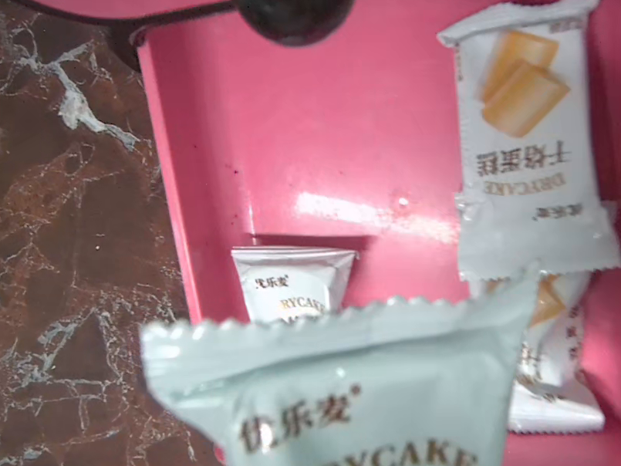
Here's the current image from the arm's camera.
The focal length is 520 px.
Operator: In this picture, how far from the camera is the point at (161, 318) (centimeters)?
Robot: Roughly 32.0 cm.
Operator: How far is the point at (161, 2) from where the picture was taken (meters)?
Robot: I'd estimate 0.163 m.
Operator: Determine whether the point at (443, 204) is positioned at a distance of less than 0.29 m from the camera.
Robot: Yep
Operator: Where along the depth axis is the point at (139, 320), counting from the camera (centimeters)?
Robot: Estimated at 32.7 cm.
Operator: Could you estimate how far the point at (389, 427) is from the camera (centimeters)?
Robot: Its depth is about 6.9 cm.
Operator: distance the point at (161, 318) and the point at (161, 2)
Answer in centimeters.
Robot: roughly 19.6 cm
